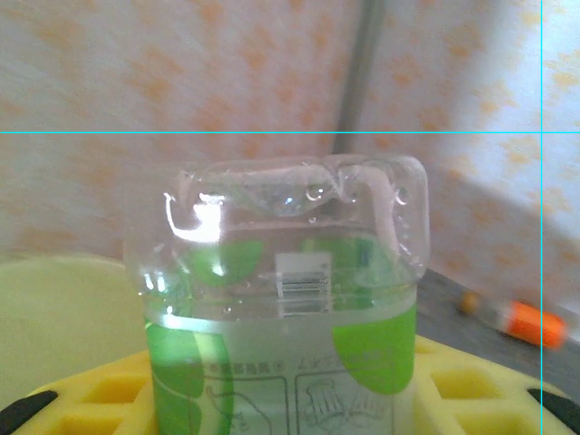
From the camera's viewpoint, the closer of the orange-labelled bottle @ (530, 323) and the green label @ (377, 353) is the green label.
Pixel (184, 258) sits 6.0 cm from the camera.
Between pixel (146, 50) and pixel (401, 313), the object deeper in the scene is pixel (146, 50).
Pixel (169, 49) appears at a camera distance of 31.5 cm.
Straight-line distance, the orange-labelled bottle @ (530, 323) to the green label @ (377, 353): 66.5 cm.
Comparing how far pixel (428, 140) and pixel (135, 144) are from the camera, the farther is pixel (428, 140).
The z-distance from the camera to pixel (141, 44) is 29.2 cm.
